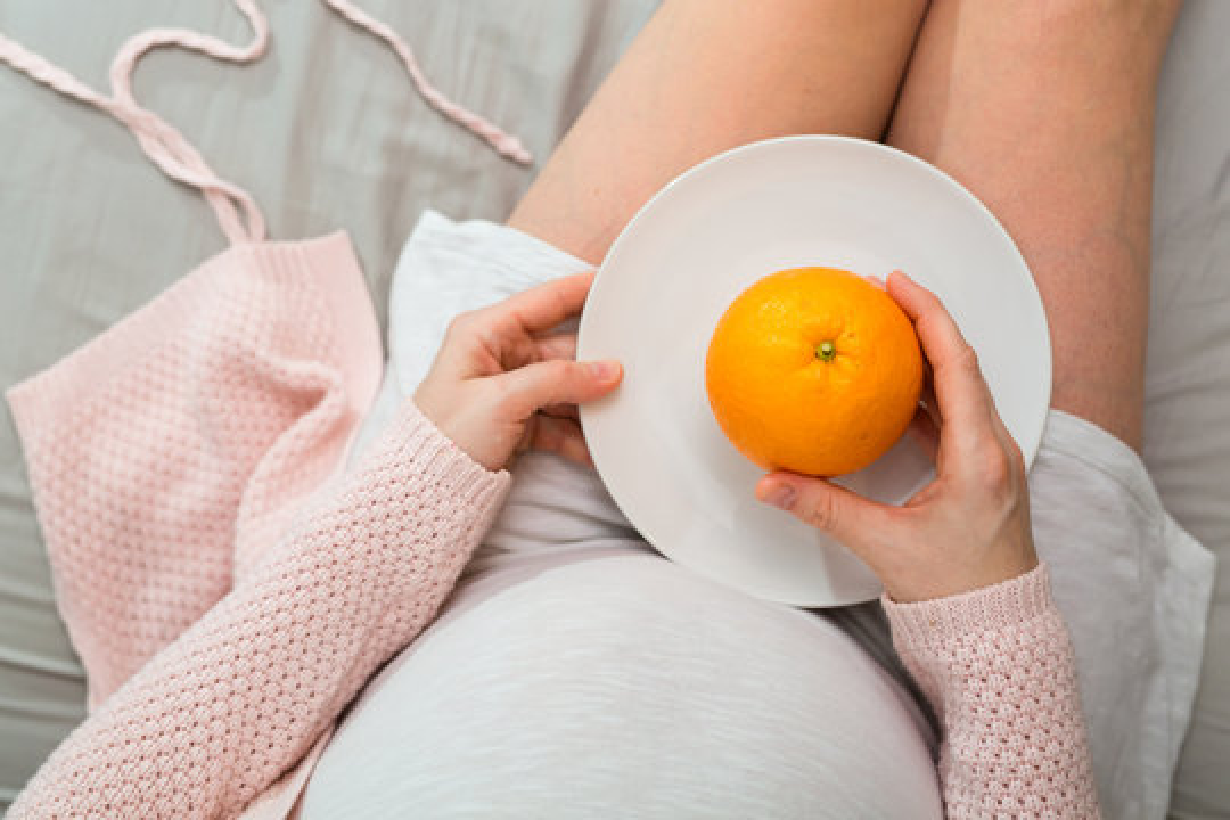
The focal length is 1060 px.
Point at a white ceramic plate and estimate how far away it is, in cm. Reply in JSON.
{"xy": [741, 251], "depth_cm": 46.5}
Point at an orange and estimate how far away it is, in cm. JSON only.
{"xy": [814, 372], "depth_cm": 38.9}
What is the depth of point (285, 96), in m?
0.59
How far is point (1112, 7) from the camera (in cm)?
45.9
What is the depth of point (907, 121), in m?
0.50
